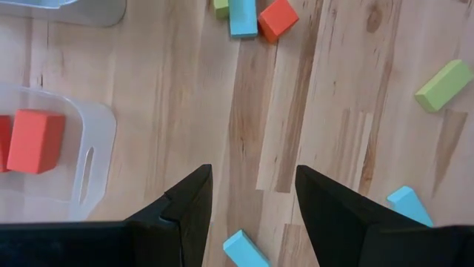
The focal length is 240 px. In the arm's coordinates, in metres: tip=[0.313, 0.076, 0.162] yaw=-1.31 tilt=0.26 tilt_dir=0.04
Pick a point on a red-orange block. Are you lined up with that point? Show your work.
Red-orange block: pixel (38, 125)
Going straight down, the gripper lands at: (239, 138)
Offset right in the picture ≈ -0.200 m
Offset up in the picture ≈ 0.019 m
Picture right, in the arm's axes = (cos(yaw), sin(yaw)) = (cos(-1.31), sin(-1.31)) = (0.258, -0.966)
Picture up, in the arm's axes = (-sin(yaw), cos(yaw)) = (0.966, 0.258)
Move = offset right · picture right + offset up · picture up = -0.200 · (0.258, -0.966) + 0.019 · (0.966, 0.258) = (-0.033, 0.198) m
Goal = tip + move = (0.313, 0.076) + (-0.033, 0.198) = (0.280, 0.274) m
Length of the move = √((-0.033)² + 0.198²) = 0.201 m
Lined up (within 0.02 m)? 0.201 ≥ 0.02, so no
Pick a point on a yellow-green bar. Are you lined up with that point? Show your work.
Yellow-green bar: pixel (453, 77)
Going straight down, the gripper lands at: (239, 138)
Offset right in the picture ≈ 0.256 m
Offset up in the picture ≈ 0.070 m
Picture right, in the arm's axes = (cos(yaw), sin(yaw)) = (cos(-1.31), sin(-1.31)) = (0.258, -0.966)
Picture up, in the arm's axes = (-sin(yaw), cos(yaw)) = (0.966, 0.258)
Move = offset right · picture right + offset up · picture up = 0.256 · (0.258, -0.966) + 0.070 · (0.966, 0.258) = (0.134, -0.229) m
Goal = tip + move = (0.313, 0.076) + (0.134, -0.229) = (0.447, -0.153) m
Length of the move = √(0.134² + (-0.229)²) = 0.265 m
Lined up (within 0.02 m)? 0.265 ≥ 0.02, so no
